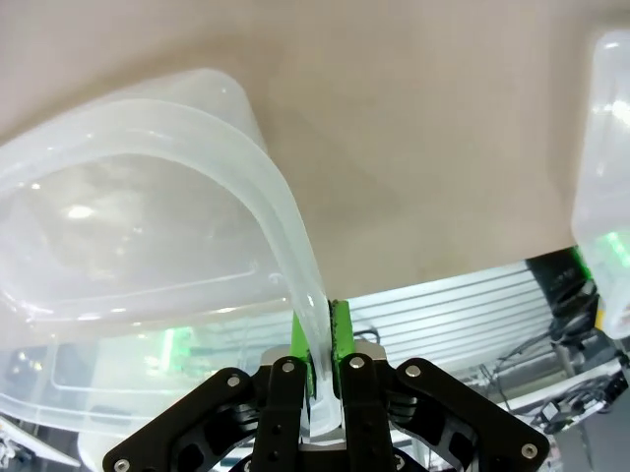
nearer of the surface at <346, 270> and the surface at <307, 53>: surface at <307, 53>
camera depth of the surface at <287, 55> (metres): 0.16
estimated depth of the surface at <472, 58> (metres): 0.16
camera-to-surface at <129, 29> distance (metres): 0.14
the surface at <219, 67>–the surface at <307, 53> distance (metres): 0.04
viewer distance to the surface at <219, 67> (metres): 0.16
